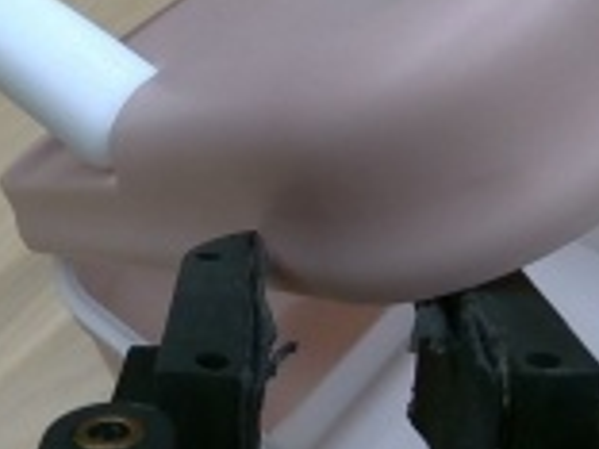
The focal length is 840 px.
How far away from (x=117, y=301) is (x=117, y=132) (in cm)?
7.7

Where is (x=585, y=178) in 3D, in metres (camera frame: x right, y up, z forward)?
(0.032, 0.005, 0.095)

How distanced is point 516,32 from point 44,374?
28.4cm

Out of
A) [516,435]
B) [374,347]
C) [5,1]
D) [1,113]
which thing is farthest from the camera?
[1,113]

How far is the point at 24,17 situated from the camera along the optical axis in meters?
0.14

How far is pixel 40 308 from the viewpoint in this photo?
349 millimetres

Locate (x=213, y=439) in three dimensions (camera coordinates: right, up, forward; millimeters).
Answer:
(-8, -19, 72)

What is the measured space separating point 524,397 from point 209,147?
52mm

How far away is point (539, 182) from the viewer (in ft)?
0.30

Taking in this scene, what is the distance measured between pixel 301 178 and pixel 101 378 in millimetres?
253

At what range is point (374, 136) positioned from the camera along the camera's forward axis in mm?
87

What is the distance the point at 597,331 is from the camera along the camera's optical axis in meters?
0.21

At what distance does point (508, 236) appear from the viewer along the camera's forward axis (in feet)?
0.30

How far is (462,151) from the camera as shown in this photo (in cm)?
8.8

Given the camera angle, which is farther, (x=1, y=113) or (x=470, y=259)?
(x=1, y=113)

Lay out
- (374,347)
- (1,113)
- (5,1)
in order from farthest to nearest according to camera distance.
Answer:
(1,113) → (374,347) → (5,1)

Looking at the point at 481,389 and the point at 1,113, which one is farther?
the point at 1,113

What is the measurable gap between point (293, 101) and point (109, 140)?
0.168ft

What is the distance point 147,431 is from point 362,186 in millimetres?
37

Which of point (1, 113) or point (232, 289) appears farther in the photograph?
point (1, 113)

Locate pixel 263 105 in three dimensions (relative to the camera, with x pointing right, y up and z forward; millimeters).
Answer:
(-4, 13, 95)

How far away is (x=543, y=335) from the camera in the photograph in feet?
0.26

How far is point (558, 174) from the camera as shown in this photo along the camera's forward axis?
9.3 centimetres
